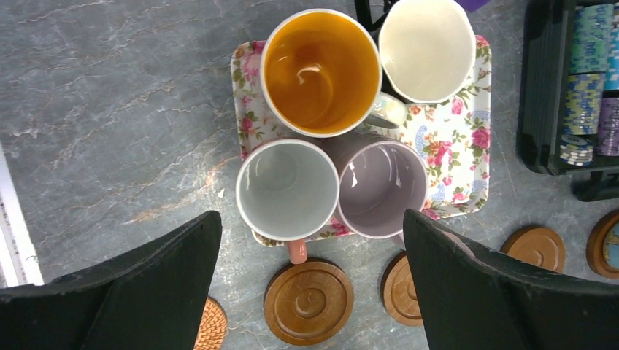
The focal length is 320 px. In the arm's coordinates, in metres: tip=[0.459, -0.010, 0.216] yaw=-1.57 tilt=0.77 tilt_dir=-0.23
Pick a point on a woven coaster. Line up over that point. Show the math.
Woven coaster: pixel (213, 322)
Where the gripper would land: (273, 169)
Gap right in the picture ≈ -0.072 m
Gap up in the picture ≈ -0.173 m
Picture right, in the arm's axes = (cos(yaw), sin(yaw)) = (cos(-1.57), sin(-1.57)) = (0.001, -1.000)
Picture up, in the arm's axes = (-sin(yaw), cos(yaw)) = (1.000, 0.001)
Move = gap right · picture right + gap up · picture up = -0.072 · (0.001, -1.000) + (-0.173) · (1.000, 0.001) = (-0.173, 0.072) m
New position = tip + move = (0.459, -0.010) + (-0.173, 0.072) = (0.286, 0.062) m
Distance to move = √((-0.173)² + 0.072²) = 0.187 m
Lined up already (within 0.02 m)? 0.187 ≥ 0.02, so no
